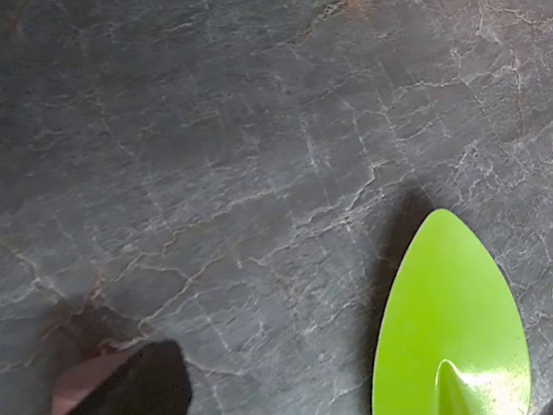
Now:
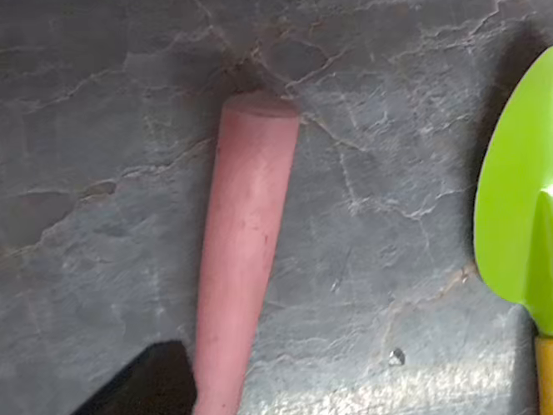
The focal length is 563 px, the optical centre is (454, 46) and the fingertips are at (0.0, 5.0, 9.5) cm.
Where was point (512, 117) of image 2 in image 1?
[402, 294]
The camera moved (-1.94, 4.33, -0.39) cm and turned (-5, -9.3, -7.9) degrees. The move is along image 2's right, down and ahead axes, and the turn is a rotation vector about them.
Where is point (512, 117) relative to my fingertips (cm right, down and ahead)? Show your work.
In image 1: (402, 294)
Lens distortion: small, but non-square pixels can throw off triangulation
Depth ≈ 23.2 cm
Right of the camera ≈ 2.4 cm
Down from the camera ≈ 2.7 cm
From the fingertips = (right, down, depth) - fingertips = (2.4, 2.7, 23.2) - (0.0, 5.0, 9.5) = (2.4, -2.3, 13.7) cm
Would the fingertips close on that exact spot? no
